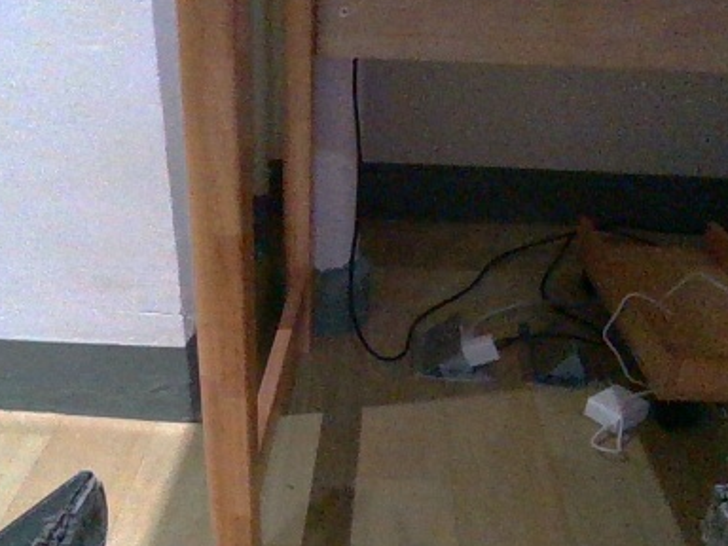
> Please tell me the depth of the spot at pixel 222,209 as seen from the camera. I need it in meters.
Maybe 0.490 m.
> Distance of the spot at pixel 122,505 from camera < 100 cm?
yes
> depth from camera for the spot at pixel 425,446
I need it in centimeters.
It's 89.2 cm away.
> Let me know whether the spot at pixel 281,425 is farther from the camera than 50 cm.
yes
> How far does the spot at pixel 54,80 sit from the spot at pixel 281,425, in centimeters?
Best guess: 44.9 cm.
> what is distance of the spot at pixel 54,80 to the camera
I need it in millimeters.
Maybe 734 mm.
